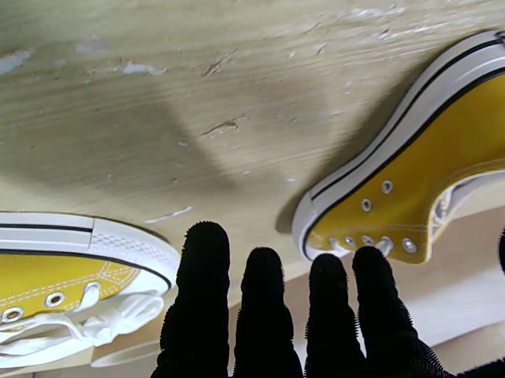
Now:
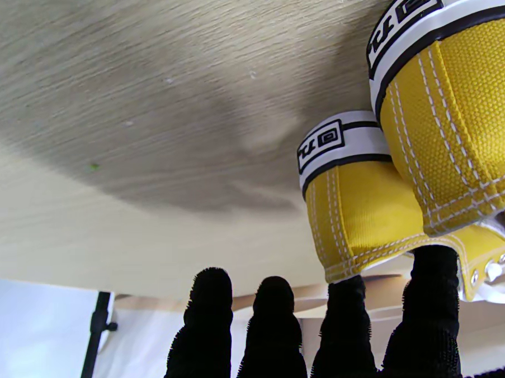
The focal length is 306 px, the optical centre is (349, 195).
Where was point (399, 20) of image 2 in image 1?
moved
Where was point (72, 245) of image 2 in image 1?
out of view
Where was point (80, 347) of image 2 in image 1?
out of view
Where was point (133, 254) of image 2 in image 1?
out of view
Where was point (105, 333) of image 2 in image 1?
out of view
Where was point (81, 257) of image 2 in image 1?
out of view
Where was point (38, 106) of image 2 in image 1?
out of view
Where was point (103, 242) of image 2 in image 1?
out of view
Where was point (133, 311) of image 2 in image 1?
out of view
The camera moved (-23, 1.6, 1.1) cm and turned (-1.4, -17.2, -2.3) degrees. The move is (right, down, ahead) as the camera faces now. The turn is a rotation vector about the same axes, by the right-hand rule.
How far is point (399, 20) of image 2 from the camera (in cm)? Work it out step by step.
Match in image 1: it moved, so can't triangulate
Depth ~ 8.9 cm
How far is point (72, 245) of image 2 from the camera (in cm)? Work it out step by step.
Match in image 1: out of view, so can't triangulate
Depth ~ 26.1 cm
